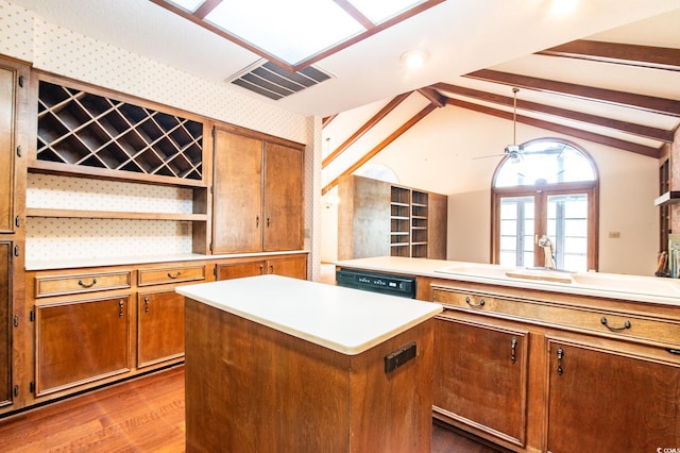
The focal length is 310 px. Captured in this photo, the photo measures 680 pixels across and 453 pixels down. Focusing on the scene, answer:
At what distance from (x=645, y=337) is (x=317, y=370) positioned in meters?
1.45

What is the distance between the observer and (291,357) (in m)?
1.04

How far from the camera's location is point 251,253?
3328 millimetres

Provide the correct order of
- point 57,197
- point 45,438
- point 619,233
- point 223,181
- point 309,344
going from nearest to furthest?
point 309,344, point 45,438, point 57,197, point 223,181, point 619,233

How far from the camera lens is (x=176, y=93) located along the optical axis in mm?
2822

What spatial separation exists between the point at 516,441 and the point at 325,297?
1.32 metres

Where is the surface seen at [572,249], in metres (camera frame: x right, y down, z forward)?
(4.76, 0.47, 6.27)

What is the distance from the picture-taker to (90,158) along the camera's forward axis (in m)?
2.60

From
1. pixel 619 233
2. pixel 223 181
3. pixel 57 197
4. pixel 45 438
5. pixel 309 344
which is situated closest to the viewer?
pixel 309 344

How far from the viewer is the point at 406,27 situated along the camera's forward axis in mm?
2105

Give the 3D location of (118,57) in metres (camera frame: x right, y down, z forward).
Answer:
(-1.79, -1.36, 2.48)

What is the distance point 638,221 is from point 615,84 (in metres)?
3.37

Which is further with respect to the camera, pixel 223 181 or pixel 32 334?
pixel 223 181

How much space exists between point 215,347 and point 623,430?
1.87m

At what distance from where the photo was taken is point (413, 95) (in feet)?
22.9

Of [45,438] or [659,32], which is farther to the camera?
[659,32]

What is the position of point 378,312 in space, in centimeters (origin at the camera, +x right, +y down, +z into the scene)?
(15, 33, 117)

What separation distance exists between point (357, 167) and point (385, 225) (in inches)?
175

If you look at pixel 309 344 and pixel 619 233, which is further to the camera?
pixel 619 233

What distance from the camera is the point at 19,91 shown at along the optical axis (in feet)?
6.52

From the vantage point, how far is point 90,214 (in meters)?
2.36

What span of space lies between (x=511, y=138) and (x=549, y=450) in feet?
21.9

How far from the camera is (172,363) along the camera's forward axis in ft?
8.68
